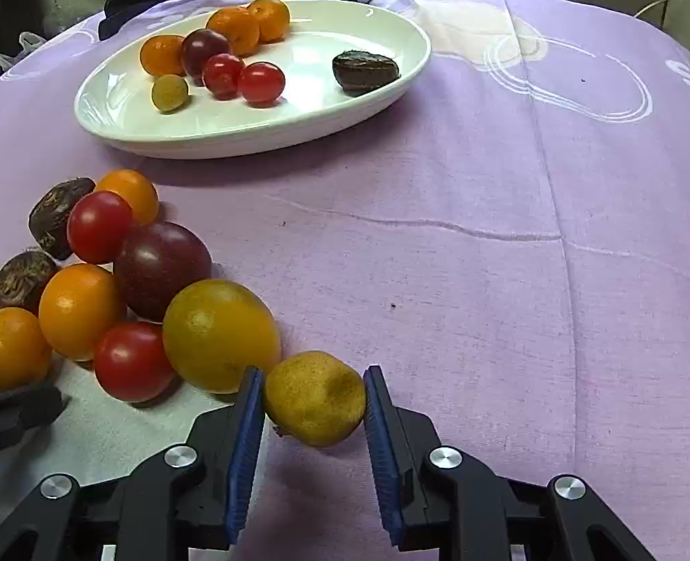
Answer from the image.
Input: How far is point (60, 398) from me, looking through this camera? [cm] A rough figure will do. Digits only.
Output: 13
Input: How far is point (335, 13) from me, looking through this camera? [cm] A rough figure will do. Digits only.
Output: 32
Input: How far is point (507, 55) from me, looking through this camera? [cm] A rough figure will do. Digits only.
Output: 30
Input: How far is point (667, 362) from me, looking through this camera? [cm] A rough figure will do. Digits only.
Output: 14
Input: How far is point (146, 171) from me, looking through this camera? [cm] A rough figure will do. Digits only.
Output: 22
